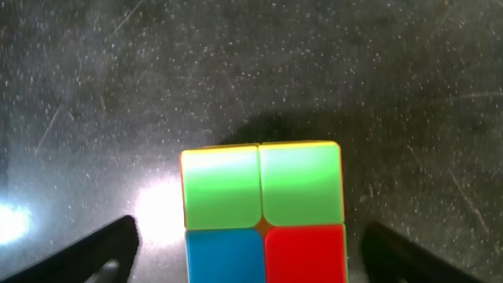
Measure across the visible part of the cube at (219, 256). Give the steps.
Physical size ≈ 2.4 cm
Edges: (187, 258), (263, 255)
Apparent size = √((263 - 187)² + (258 - 255)²) = 76 px
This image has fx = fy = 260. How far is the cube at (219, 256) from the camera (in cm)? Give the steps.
Depth = focal length · physical size / apparent size = 260 · 2.4 / 76 = 8.2 cm
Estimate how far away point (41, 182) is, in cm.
13.7
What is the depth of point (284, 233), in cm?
7.8
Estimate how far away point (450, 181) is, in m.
0.12
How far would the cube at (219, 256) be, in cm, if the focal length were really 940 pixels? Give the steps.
Depth = focal length · physical size / apparent size = 940 · 2.4 / 76 = 29.7 cm
